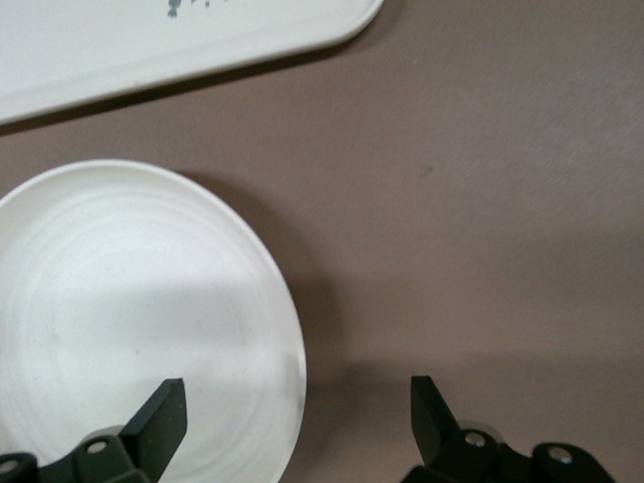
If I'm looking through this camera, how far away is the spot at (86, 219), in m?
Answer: 0.204m
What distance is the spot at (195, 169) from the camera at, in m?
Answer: 0.201m
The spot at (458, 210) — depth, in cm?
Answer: 18.1cm
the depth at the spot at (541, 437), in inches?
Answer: 7.0in
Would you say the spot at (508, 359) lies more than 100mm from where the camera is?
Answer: yes
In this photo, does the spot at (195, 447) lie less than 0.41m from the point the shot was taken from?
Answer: yes
